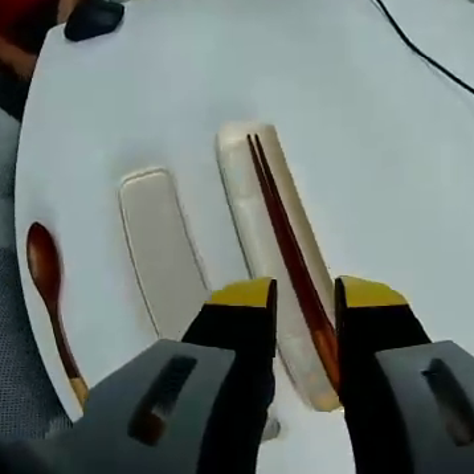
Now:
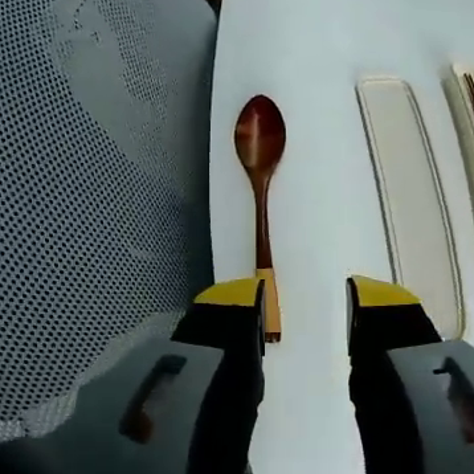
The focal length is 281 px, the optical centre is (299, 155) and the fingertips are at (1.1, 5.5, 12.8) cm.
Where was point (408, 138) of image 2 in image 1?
[172, 240]
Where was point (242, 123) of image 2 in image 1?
[28, 251]
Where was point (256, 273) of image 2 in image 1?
[70, 383]
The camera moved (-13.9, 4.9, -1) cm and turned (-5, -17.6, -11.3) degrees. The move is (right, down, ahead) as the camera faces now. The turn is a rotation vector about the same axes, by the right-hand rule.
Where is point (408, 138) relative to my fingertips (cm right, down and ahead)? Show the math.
Match in image 1: (172, 240)
Lens distortion: too large to triangulate
Depth by eye ≈ 23.2 cm
Right of the camera ≈ 9.5 cm
Down from the camera ≈ -1.5 cm
Offset = (right, down, depth) - fingertips = (9.5, -1.5, 23.2) - (1.1, 5.5, 12.8) = (8.4, -7.0, 10.4) cm
Between the fingers? no
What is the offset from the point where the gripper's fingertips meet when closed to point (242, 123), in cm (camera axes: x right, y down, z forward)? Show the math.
Match in image 1: (28, 251)
Lens distortion: too large to triangulate
Depth by eye ≈ 21.7 cm
Right of the camera = (x - centre x) × depth / focal length = (242 - 299) × 21.7 / 281 = -4.4 cm
Down from the camera = (y - centre y) × depth / focal length = (123 - 155) × 21.7 / 281 = -2.5 cm
Offset = (right, down, depth) - fingertips = (-4.4, -2.5, 21.7) - (1.1, 5.5, 12.8) = (-5.5, -8.0, 8.9) cm
Between the fingers? no
